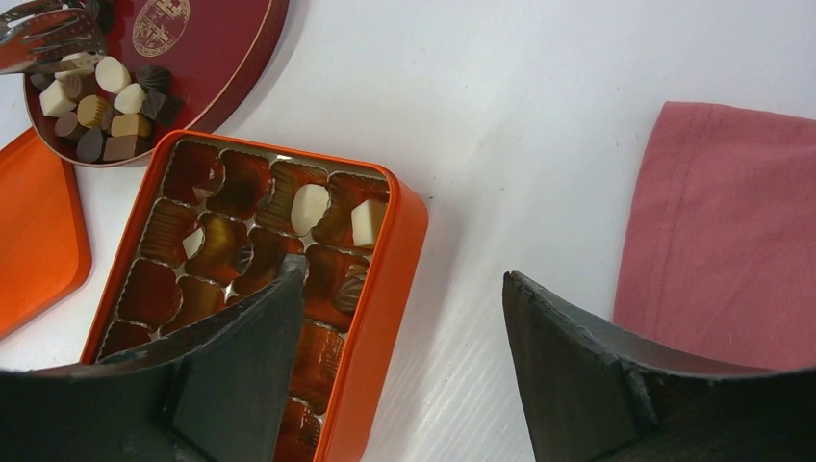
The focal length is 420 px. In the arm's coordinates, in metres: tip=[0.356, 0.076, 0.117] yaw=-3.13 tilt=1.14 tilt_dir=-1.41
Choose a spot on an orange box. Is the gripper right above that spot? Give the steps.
Orange box: pixel (247, 170)
Where the gripper would land: (459, 299)
Error right in the picture ≈ -0.135 m
Error up in the picture ≈ 0.087 m
Picture right, in the arm's axes = (cos(yaw), sin(yaw)) = (cos(-3.13), sin(-3.13)) = (-1.000, -0.012)
Picture up, in the arm's axes = (-sin(yaw), cos(yaw)) = (0.012, -1.000)
Move = error right × picture right + error up × picture up = -0.135 × (-1.000, -0.012) + 0.087 × (0.012, -1.000) = (0.136, -0.085) m
Goal = tip + move = (0.356, 0.076) + (0.136, -0.085) = (0.492, -0.009) m
Distance to move = √(0.136² + (-0.085)²) = 0.160 m
Lined up (within 0.02 m)? 0.160 ≥ 0.02, so no
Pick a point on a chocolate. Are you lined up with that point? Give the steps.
Chocolate: pixel (160, 106)
Where the gripper would land: (459, 299)
Error right in the picture ≈ -0.242 m
Error up in the picture ≈ 0.162 m
Picture right, in the arm's axes = (cos(yaw), sin(yaw)) = (cos(-3.13), sin(-3.13)) = (-1.000, -0.012)
Picture up, in the arm's axes = (-sin(yaw), cos(yaw)) = (0.012, -1.000)
Move = error right × picture right + error up × picture up = -0.242 × (-1.000, -0.012) + 0.162 × (0.012, -1.000) = (0.244, -0.159) m
Goal = tip + move = (0.356, 0.076) + (0.244, -0.159) = (0.600, -0.083) m
Distance to move = √(0.244² + (-0.159)²) = 0.291 m
Lined up (within 0.02 m)? 0.291 ≥ 0.02, so no
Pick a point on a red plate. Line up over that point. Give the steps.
Red plate: pixel (211, 38)
Where the gripper would land: (459, 299)
Error right in the picture ≈ -0.210 m
Error up in the picture ≈ 0.228 m
Picture right, in the arm's axes = (cos(yaw), sin(yaw)) = (cos(-3.13), sin(-3.13)) = (-1.000, -0.012)
Picture up, in the arm's axes = (-sin(yaw), cos(yaw)) = (0.012, -1.000)
Move = error right × picture right + error up × picture up = -0.210 × (-1.000, -0.012) + 0.228 × (0.012, -1.000) = (0.213, -0.225) m
Goal = tip + move = (0.356, 0.076) + (0.213, -0.225) = (0.569, -0.149) m
Distance to move = √(0.213² + (-0.225)²) = 0.310 m
Lined up before the move (within 0.02 m)? 0.310 ≥ 0.02, so no
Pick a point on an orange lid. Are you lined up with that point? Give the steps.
Orange lid: pixel (43, 238)
Where the gripper would land: (459, 299)
Error right in the picture ≈ -0.387 m
Error up in the picture ≈ 0.064 m
Picture right, in the arm's axes = (cos(yaw), sin(yaw)) = (cos(-3.13), sin(-3.13)) = (-1.000, -0.012)
Picture up, in the arm's axes = (-sin(yaw), cos(yaw)) = (0.012, -1.000)
Move = error right × picture right + error up × picture up = -0.387 × (-1.000, -0.012) + 0.064 × (0.012, -1.000) = (0.388, -0.059) m
Goal = tip + move = (0.356, 0.076) + (0.388, -0.059) = (0.744, 0.017) m
Distance to move = √(0.388² + (-0.059)²) = 0.392 m
Lined up (within 0.02 m)? 0.392 ≥ 0.02, so no
